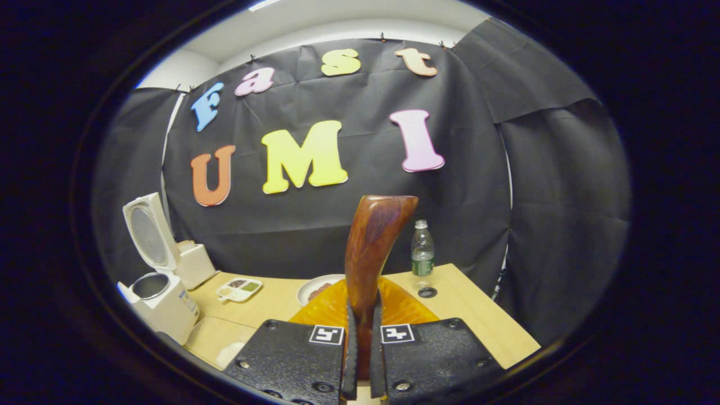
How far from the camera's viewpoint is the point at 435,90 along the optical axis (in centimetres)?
64.1

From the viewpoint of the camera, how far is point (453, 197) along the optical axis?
2.240ft

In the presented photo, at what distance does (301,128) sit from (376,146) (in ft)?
1.118

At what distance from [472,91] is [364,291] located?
107.7 centimetres

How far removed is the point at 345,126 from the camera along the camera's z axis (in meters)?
0.689

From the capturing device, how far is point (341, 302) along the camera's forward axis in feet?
0.329

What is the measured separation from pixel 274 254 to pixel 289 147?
0.519 meters

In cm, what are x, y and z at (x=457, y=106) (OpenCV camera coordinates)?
(45.4, -54.3, 65.0)

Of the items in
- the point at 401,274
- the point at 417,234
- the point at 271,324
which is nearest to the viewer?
the point at 271,324

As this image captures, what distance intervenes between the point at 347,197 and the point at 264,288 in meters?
0.506

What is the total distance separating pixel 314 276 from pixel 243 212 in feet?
1.440

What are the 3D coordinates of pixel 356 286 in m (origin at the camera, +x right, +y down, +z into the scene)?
(-0.003, 0.050, 0.090)

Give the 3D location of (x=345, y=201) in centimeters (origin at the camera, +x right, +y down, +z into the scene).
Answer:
(-6.5, -2.0, 69.2)

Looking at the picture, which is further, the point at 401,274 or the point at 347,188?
the point at 347,188

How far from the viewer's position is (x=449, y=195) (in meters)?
0.683

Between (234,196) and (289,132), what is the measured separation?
404 mm

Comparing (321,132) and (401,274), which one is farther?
(321,132)

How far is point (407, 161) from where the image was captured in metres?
0.672

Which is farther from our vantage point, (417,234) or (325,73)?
(325,73)

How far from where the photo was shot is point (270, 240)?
0.675 m

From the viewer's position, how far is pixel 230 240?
656 mm

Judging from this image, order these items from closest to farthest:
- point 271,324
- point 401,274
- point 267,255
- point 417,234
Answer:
point 271,324
point 417,234
point 401,274
point 267,255

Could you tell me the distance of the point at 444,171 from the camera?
0.675 metres
